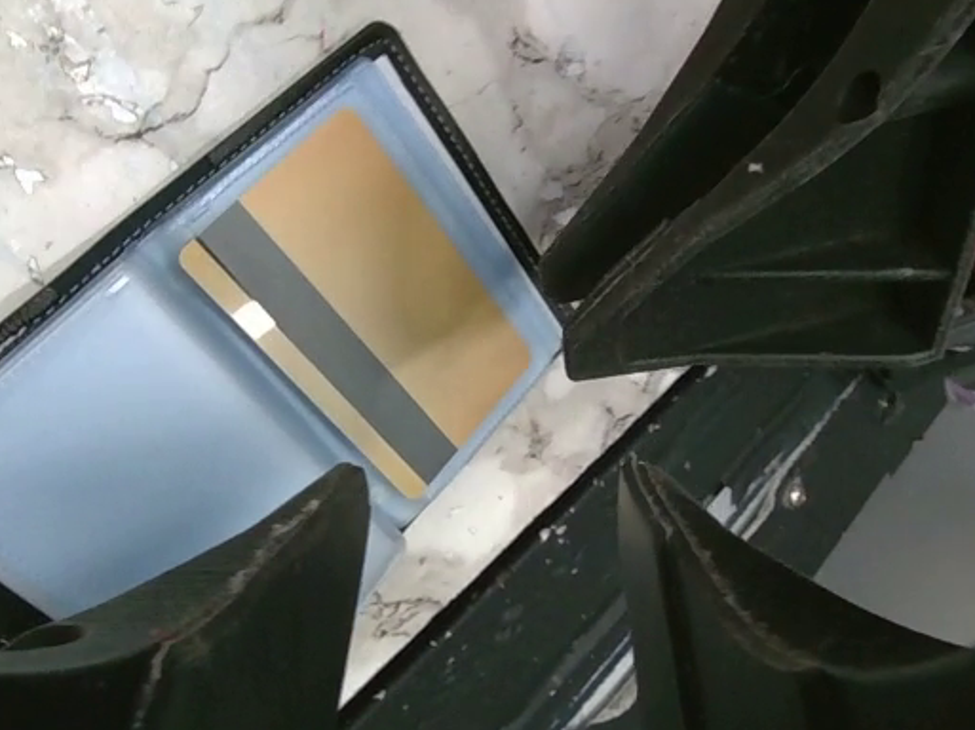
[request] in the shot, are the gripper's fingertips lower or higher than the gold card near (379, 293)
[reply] lower
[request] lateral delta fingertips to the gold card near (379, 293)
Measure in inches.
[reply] 1.2 inches left
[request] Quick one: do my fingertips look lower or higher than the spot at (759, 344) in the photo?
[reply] lower
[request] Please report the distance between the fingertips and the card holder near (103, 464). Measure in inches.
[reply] 3.1 inches
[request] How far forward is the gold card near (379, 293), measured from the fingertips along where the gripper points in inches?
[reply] 2.6 inches
